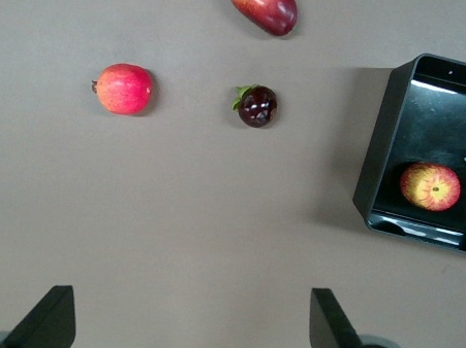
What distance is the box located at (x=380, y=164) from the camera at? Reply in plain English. Roughly 54.6 centimetres from the viewpoint.
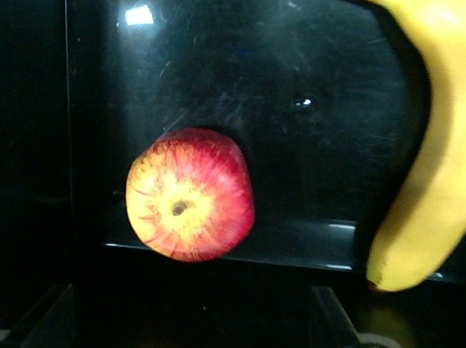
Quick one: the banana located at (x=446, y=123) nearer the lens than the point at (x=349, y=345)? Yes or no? No.
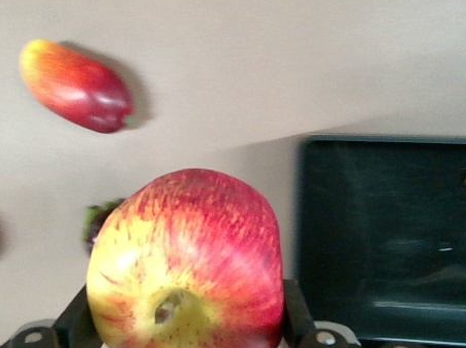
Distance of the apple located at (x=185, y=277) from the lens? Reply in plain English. It's roughly 12.1 centimetres from the lens.
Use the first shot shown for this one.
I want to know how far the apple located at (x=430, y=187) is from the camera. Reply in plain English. About 57.4 centimetres from the camera.
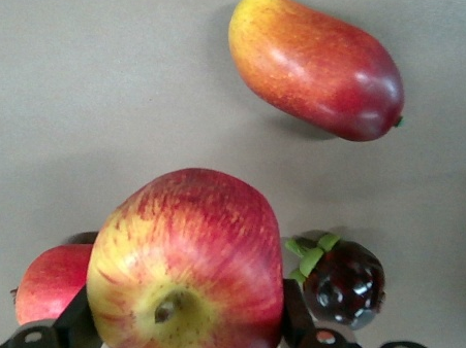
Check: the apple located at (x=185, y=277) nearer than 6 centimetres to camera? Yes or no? No.
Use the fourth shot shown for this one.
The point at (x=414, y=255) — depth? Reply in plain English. The point at (x=414, y=255) sits about 31.8 centimetres away.
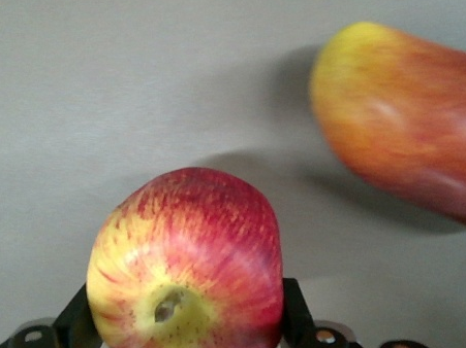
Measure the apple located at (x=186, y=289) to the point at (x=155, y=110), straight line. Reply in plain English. About 10.9 centimetres apart.
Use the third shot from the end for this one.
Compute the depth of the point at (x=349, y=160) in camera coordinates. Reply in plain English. 40.0 centimetres, roughly.
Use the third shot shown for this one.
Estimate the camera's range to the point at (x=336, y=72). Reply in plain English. I'd estimate 38.5 centimetres.
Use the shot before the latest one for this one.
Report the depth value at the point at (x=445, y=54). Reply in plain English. That's 27.4 centimetres.
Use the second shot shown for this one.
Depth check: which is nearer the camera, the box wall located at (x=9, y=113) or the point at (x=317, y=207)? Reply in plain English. The box wall located at (x=9, y=113).
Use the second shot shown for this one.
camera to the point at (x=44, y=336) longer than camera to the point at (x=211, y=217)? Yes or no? No.
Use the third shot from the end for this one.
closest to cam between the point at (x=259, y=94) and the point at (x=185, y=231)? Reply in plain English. The point at (x=185, y=231), by the look of it.
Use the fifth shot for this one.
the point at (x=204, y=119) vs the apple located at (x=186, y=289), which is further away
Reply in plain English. The point at (x=204, y=119), by depth.
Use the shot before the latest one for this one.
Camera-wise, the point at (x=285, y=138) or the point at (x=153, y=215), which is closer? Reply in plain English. That's the point at (x=153, y=215).
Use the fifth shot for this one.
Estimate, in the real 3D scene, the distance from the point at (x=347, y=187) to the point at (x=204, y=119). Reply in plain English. approx 7.9 centimetres
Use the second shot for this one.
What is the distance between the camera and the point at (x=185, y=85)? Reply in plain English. Somewhere near 24.4 centimetres.
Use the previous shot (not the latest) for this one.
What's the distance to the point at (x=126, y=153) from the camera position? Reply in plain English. Depth: 30.4 centimetres.
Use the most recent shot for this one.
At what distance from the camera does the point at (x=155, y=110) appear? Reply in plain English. It's roughly 20.3 centimetres from the lens.
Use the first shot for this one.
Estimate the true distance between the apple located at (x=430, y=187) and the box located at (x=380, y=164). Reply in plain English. I get 8.9 centimetres.
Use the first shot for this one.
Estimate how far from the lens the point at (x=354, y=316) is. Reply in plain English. Maybe 68.4 centimetres.
